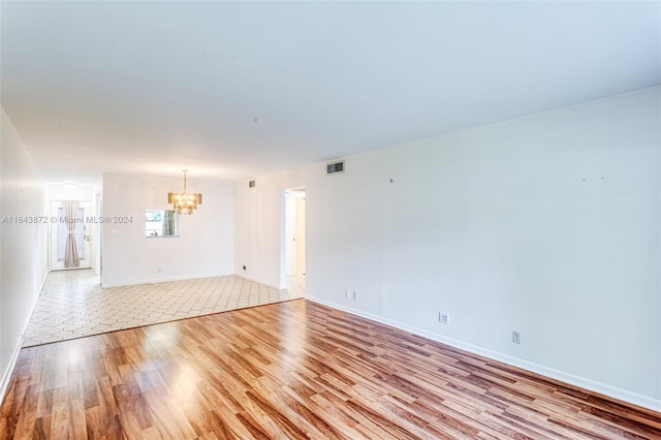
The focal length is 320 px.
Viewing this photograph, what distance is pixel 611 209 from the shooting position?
110 inches

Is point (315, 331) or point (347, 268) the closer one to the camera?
point (315, 331)

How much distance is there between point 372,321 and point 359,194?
6.37 feet

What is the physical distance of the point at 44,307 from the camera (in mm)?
5590

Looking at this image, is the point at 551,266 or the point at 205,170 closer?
the point at 551,266

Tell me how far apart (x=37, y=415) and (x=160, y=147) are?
3.23 meters

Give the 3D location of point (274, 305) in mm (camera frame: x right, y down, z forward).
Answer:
(-1006, 1523, 5730)

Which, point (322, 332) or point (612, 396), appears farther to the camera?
point (322, 332)

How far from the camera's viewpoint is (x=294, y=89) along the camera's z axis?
8.49ft

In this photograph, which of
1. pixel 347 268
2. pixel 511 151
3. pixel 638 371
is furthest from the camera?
pixel 347 268

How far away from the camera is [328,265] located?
5.65 meters

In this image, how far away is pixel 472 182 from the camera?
3.71 metres

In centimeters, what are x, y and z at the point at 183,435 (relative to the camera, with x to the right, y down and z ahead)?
(-103, 150, 224)

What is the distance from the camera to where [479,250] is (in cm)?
363

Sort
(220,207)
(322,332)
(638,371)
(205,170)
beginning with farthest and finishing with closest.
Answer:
(220,207)
(205,170)
(322,332)
(638,371)

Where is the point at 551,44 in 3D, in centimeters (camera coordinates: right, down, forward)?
(136, -108, 198)

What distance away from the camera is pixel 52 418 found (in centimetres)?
242

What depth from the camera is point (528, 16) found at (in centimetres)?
170

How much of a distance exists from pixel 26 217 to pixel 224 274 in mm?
4754

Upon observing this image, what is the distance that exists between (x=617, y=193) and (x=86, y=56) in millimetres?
4193

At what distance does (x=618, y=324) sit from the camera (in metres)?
2.77

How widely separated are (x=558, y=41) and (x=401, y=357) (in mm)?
3095

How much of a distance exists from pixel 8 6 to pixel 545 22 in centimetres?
276
